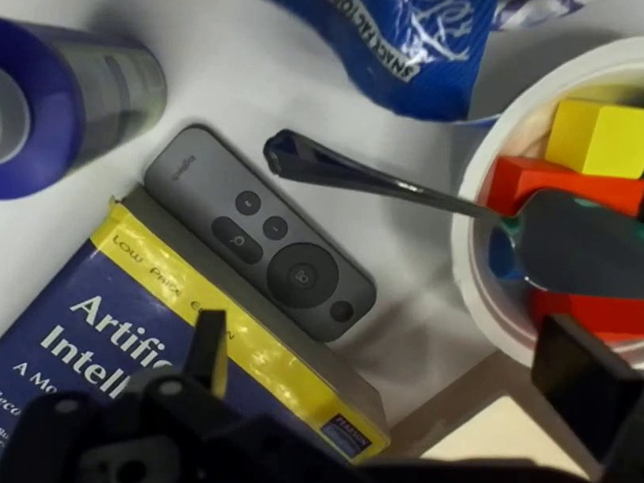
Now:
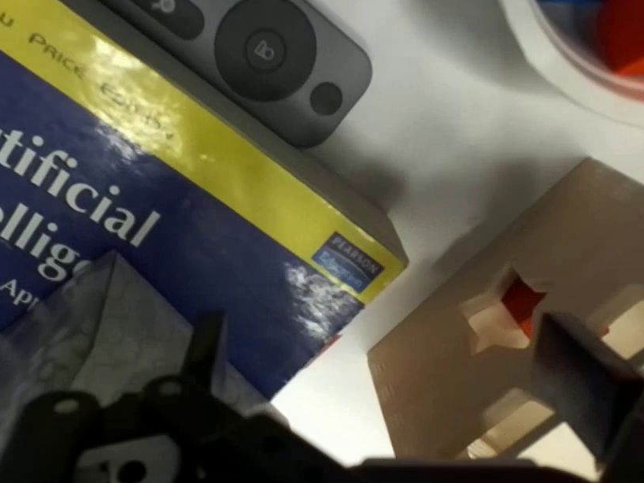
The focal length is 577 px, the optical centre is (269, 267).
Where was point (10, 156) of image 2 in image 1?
[120, 338]
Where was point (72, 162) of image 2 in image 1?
[161, 346]
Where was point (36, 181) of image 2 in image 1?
[134, 356]
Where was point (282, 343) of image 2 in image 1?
out of view
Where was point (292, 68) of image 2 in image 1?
[320, 289]
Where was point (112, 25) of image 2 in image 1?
[203, 259]
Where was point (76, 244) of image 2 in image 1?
hidden
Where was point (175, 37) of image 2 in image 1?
[242, 262]
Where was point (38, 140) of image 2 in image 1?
[141, 330]
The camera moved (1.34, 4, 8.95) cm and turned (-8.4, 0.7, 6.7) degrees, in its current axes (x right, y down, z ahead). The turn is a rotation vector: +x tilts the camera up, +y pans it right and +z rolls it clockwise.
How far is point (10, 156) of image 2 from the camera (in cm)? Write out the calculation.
In image 1: (120, 338)
Lens distortion: small
With the camera's turn undone = (120, 338) rotated by (8.4, -0.7, -6.7) degrees = (118, 271)
Disparity in y = 271 - 156 = 115 px
Pixels from centre = 271 - 267 = 4 px
Depth = (focal length * move down - pixels from centre * move ahead) / disparity = (577 * 4 - 4 * 8.95) / 115 = (2308 - 35.8) / 115 = 2272.2 / 115 = 19.8 cm
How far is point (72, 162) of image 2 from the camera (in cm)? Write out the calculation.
In image 1: (161, 346)
Lens distortion: small
With the camera's turn undone = (161, 346) rotated by (8.4, -0.7, -6.7) degrees = (160, 274)
Disparity in y = 274 - 162 = 112 px
Pixels from centre = 274 - 267 = 7 px
Depth = (focal length * move down - pixels from centre * move ahead) / disparity = (577 * 4 - 7 * 8.95) / 112 = (2308 - 62.65) / 112 = 2245.35 / 112 = 20.0 cm
